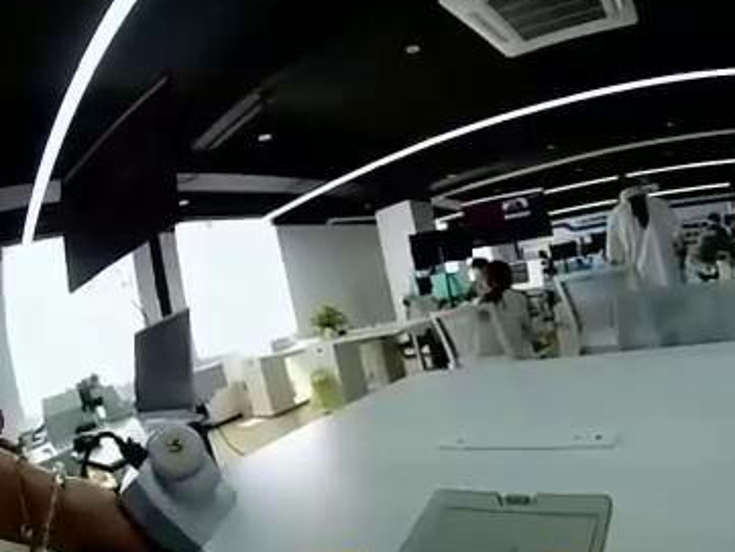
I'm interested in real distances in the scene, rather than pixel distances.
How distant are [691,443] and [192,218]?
5368 mm

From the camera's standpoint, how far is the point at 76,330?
356.9cm

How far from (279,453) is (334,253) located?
17.568 feet

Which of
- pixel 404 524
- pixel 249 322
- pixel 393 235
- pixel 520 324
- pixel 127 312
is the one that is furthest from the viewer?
pixel 393 235

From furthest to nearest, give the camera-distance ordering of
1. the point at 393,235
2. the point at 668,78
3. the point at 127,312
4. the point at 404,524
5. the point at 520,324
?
the point at 393,235 → the point at 127,312 → the point at 668,78 → the point at 520,324 → the point at 404,524

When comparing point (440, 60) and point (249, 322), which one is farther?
point (249, 322)

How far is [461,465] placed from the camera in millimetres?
573

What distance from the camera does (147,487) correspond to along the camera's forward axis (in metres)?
0.223

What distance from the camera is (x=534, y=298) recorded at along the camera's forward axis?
2.673 meters

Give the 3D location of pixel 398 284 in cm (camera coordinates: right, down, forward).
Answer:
(41.8, 11.1, 588.1)

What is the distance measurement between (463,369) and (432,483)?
2.661 feet

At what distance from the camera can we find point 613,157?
5.053m

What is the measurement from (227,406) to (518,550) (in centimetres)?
507.7

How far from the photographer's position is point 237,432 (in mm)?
4459

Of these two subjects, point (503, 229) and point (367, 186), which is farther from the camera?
point (367, 186)

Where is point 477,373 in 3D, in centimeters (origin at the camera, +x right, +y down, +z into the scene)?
(32.2, 28.4, 120.5)

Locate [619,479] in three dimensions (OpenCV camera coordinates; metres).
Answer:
(0.291, 0.228, 0.393)

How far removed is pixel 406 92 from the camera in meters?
3.550

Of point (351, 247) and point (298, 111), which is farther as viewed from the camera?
point (351, 247)

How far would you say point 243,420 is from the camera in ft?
16.241

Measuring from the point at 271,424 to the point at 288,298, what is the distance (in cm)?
186.3

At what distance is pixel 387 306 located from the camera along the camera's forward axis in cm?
630.7

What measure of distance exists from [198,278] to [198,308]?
0.375 m
